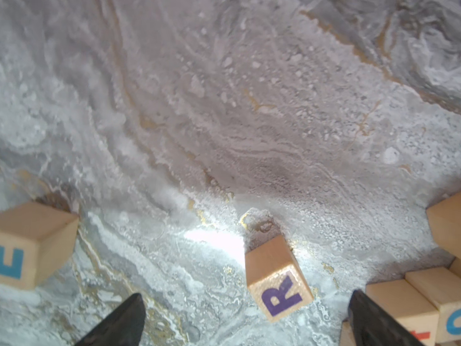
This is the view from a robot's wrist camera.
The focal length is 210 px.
Input: which direction should the robot hand go, and how much, to face the pale wooden letter block at [23, 239] straight on
Use centimeters. Answer in JSON. Positive means left and down.
Output: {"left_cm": 11.0, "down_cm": -1.9}
Input: How far forward, along the gripper's axis, is the pale wooden letter block at [23, 239] from the tips of the jaws in centimeters? Answer in JSON.
Output: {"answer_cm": 1.7}
